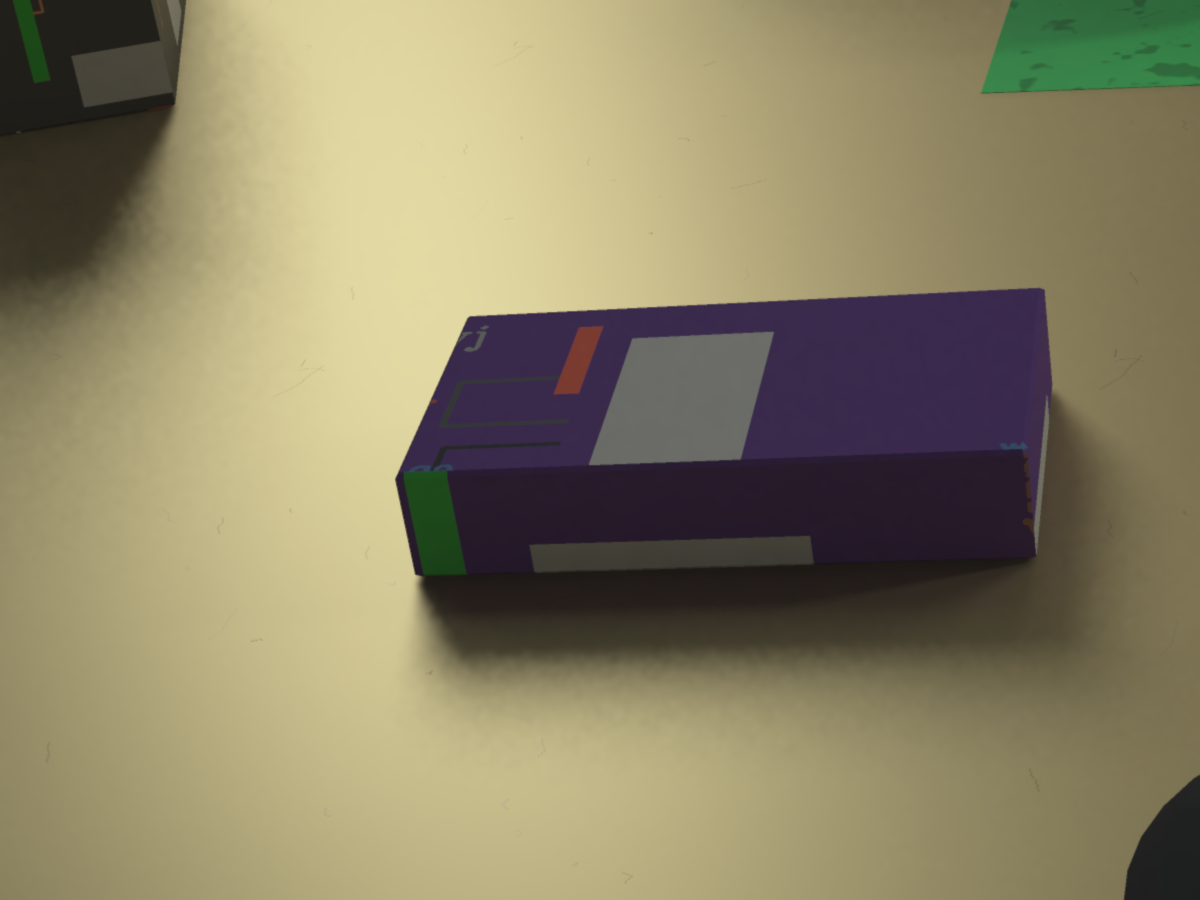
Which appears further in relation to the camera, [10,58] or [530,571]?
[10,58]

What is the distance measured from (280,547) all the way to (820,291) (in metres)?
0.121

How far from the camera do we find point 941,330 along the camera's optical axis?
1.654 feet

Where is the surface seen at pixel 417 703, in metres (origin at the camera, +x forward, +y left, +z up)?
(0.466, 0.029, -0.040)

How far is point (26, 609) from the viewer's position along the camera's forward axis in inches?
20.03

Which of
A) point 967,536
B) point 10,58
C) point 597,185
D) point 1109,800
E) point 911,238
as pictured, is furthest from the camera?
point 10,58

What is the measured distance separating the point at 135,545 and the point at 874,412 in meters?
0.134

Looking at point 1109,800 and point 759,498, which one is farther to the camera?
point 759,498

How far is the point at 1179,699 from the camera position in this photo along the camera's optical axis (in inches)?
17.22

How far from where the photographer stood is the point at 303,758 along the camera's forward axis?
1.501ft

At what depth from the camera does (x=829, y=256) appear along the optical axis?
22.87 inches

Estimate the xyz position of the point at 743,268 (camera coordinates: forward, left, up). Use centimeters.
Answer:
(58.2, -2.8, 3.6)

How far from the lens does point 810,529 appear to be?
0.480 m

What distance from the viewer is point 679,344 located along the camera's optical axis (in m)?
0.514

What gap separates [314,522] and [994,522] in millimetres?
122

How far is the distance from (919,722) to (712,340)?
0.097 meters

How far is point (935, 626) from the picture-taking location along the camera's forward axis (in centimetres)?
46.3
